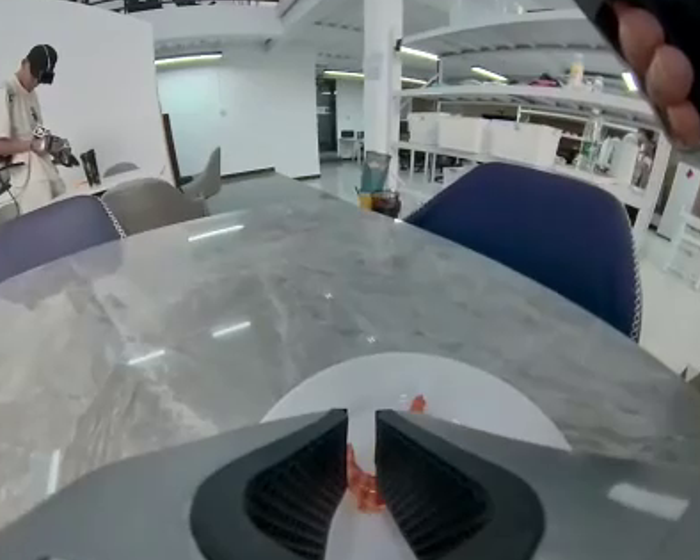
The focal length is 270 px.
For the spot at <125, 290> versus the spot at <286, 48>, the deeper object is the spot at <286, 48>.
The z-distance from the camera to the spot at <175, 210> is 92.0 centimeters.
The distance between the lens and the spot at <485, 130> is 134.4 centimeters.
The range from the camera to the spot at <381, 315> is 21.7 centimeters.
The distance from the camera to the spot at <329, 249> is 32.7 centimeters.
From the lens, the spot at <338, 232> is about 37.6 centimeters away.
